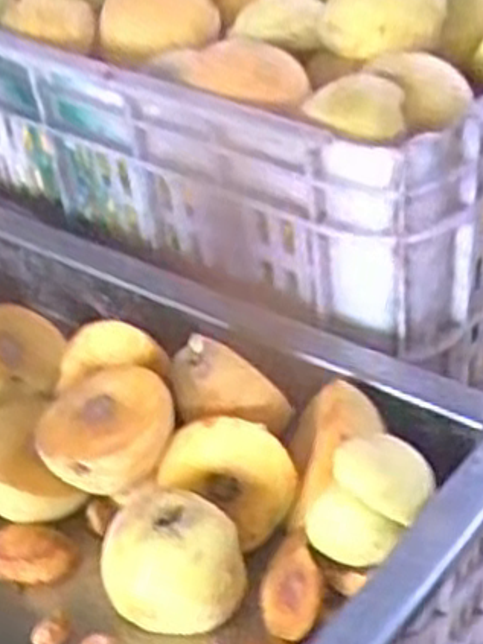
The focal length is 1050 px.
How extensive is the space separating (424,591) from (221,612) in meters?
0.093

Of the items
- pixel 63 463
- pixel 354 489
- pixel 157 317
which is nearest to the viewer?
pixel 354 489

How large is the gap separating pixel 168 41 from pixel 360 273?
0.210 metres

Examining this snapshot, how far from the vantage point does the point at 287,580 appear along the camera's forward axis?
1.475ft

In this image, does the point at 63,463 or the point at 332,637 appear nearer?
the point at 332,637

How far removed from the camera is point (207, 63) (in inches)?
22.23

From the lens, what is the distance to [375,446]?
0.450 m

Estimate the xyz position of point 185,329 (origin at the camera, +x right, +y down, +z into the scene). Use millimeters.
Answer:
(-30, 5, 572)

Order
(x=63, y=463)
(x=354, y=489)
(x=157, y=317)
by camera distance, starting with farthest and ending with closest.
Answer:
1. (x=157, y=317)
2. (x=63, y=463)
3. (x=354, y=489)

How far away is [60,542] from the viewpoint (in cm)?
49.2

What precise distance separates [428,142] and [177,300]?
16.0 centimetres

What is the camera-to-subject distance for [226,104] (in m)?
0.504

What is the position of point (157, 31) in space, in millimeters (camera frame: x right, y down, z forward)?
(-49, -170, 648)

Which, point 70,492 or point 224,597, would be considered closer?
point 224,597

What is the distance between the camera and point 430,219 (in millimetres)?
503

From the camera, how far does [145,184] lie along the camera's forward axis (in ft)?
1.997

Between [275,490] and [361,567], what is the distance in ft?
0.185

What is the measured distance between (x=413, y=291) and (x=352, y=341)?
39mm

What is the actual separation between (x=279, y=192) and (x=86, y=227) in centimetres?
19.9

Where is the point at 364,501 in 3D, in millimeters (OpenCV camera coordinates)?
(52, 75, 433)

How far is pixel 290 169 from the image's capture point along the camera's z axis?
50.2 cm

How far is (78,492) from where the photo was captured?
490 millimetres
